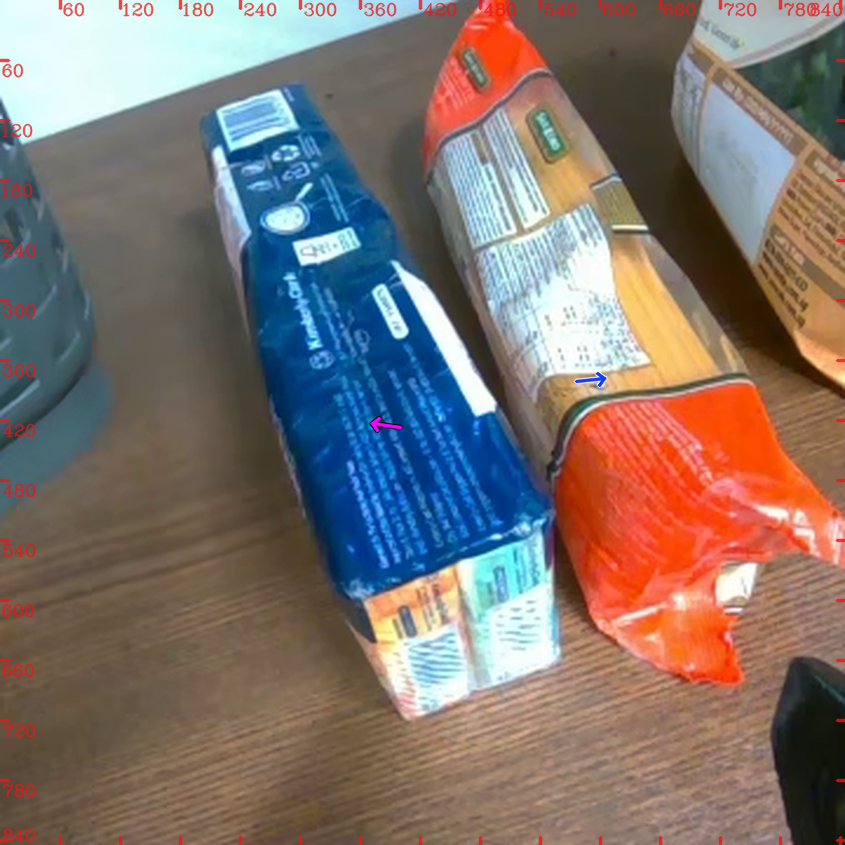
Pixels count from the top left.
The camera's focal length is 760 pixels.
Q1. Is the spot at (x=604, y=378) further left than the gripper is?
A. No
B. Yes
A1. A

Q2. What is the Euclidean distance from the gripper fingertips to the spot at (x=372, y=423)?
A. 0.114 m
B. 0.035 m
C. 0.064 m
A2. A

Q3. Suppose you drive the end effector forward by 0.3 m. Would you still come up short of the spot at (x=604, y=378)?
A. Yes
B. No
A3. B

